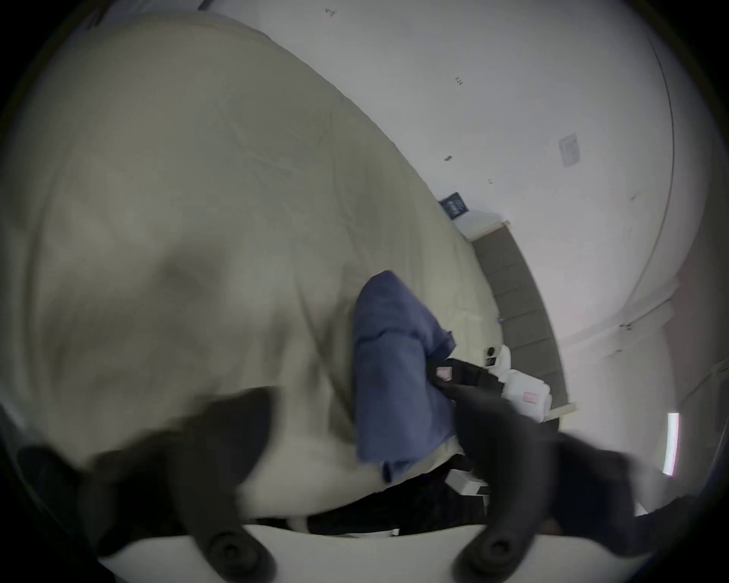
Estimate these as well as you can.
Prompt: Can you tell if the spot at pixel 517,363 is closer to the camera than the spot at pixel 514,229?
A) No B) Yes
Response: B) Yes

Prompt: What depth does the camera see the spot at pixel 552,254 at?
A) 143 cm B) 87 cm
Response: A) 143 cm

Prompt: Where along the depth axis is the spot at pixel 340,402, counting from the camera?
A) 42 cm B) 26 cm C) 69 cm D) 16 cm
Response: D) 16 cm

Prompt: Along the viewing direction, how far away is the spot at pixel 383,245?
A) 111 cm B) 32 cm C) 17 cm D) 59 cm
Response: B) 32 cm

